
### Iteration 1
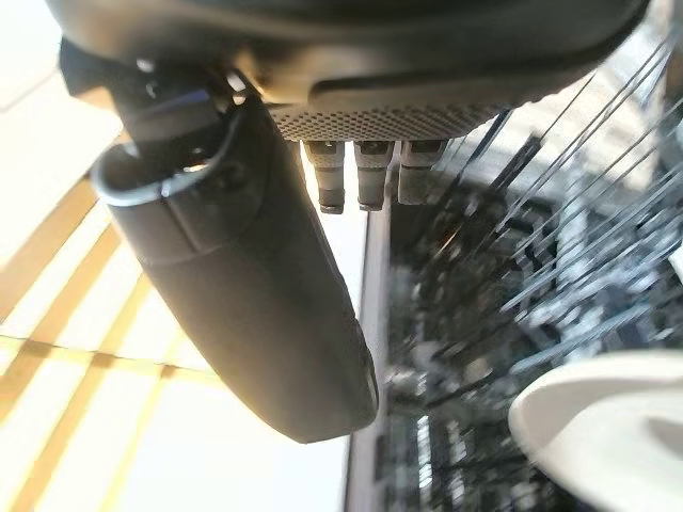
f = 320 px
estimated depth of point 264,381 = 7.1 cm.
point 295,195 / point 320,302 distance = 2.3 cm.

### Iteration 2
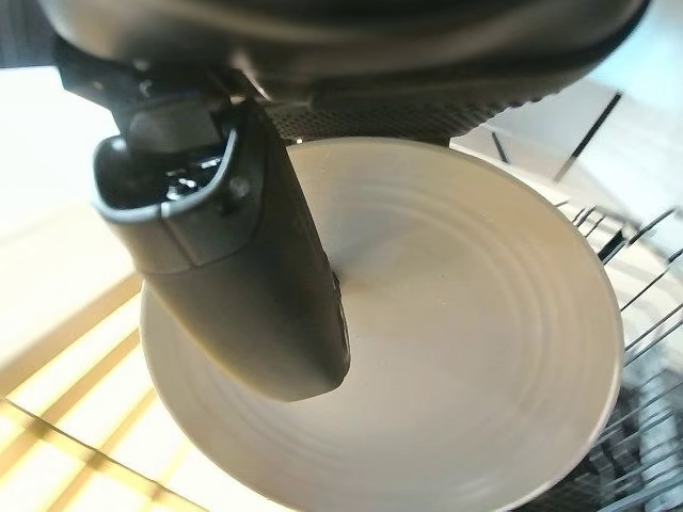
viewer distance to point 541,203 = 10.7 cm.
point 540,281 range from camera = 11.9 cm.
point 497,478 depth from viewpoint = 14.6 cm.
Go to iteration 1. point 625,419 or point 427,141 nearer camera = Point 427,141.
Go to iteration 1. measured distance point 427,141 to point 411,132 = 4.3 cm.
